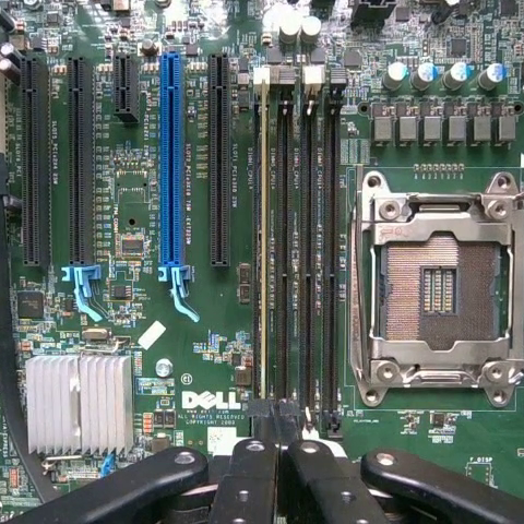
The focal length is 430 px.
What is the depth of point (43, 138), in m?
0.189
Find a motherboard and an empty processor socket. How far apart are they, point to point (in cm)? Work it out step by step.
Motherboard: pixel (134, 164), depth ≈ 19.1 cm
Empty processor socket: pixel (440, 288), depth ≈ 18.6 cm
Difference across the image ≈ 14.5 cm
Depth difference = 19.1 - 18.6 = 0.5 cm
Straight-line distance = √(difference across the image² + depth difference²) = √(14.5² + 0.5²) = 14.5 cm
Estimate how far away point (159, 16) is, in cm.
18.9
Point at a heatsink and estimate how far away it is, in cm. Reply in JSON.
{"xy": [78, 403], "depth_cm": 18.7}
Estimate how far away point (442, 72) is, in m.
0.185
